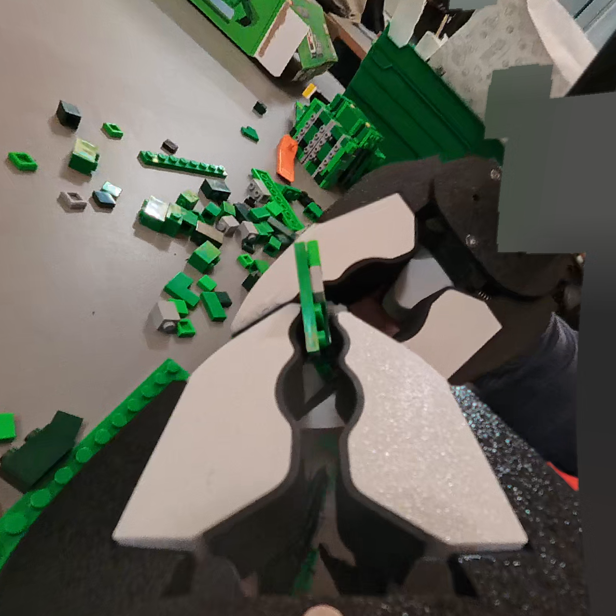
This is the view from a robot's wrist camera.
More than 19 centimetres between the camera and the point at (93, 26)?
Yes
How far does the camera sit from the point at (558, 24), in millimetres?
407 millimetres
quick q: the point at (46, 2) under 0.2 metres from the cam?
No
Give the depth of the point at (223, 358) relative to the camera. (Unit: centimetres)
10.3 centimetres
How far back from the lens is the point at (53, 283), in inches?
6.5 inches
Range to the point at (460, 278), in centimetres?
18.6 centimetres
